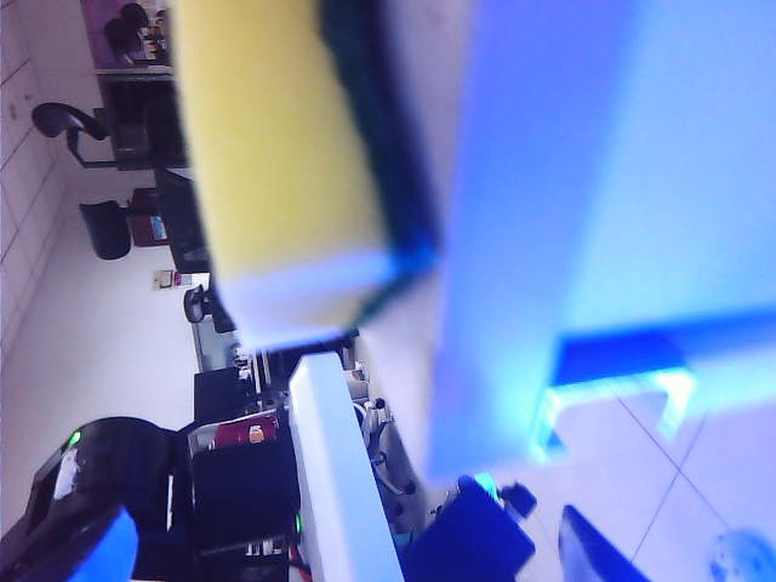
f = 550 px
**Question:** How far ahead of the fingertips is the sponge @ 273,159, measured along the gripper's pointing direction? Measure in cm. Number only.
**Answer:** 1.6

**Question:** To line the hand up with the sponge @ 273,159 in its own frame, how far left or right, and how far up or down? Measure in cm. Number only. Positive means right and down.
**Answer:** -0.9, -5.6

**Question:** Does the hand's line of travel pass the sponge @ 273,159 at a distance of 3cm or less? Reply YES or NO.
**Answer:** NO.

